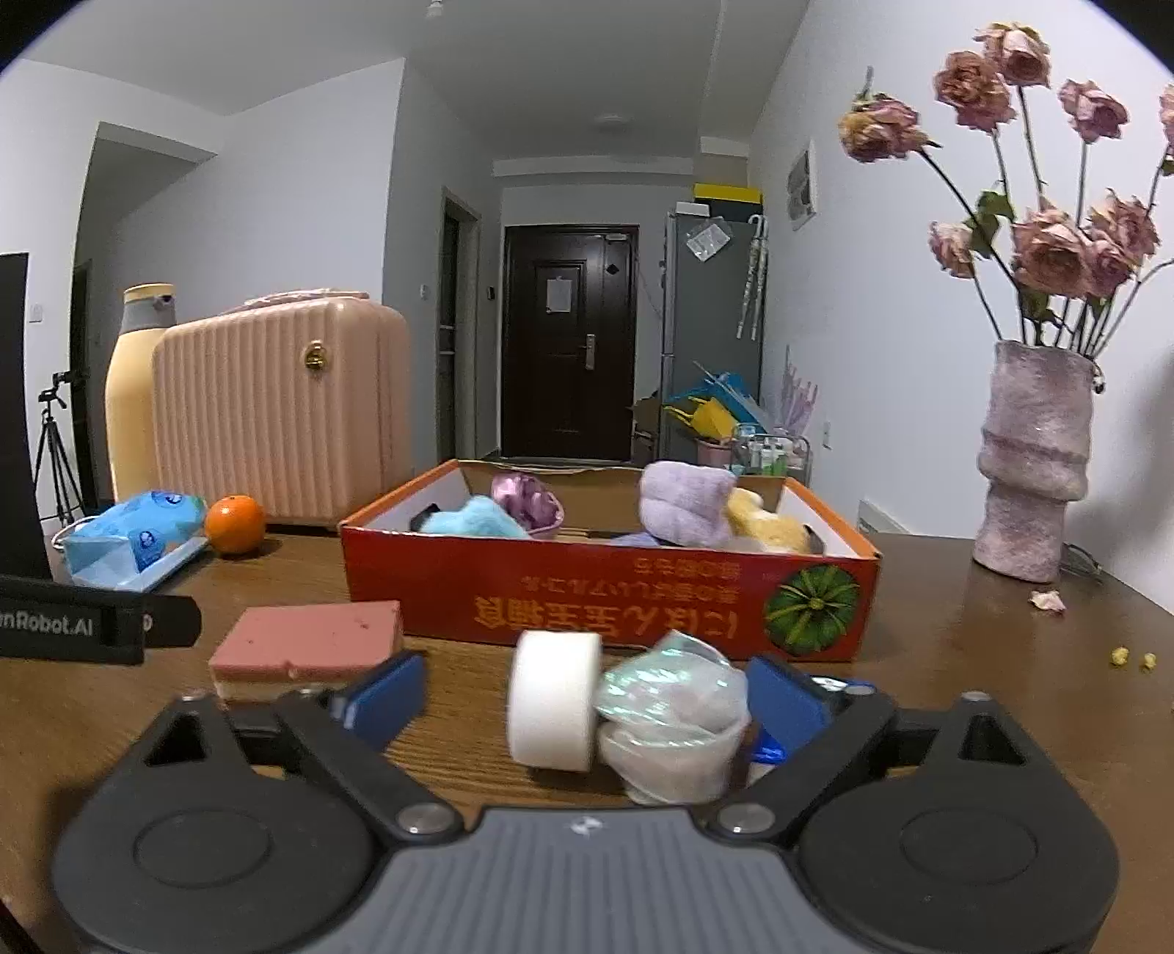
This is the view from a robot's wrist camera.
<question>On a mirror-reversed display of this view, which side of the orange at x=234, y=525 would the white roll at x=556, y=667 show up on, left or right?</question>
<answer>left</answer>
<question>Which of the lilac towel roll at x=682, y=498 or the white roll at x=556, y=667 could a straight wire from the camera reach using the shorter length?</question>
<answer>the white roll</answer>
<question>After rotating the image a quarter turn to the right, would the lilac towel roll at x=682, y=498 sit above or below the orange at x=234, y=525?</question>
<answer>below</answer>
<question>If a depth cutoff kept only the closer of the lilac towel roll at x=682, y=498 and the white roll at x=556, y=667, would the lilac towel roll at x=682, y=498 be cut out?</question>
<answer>yes</answer>
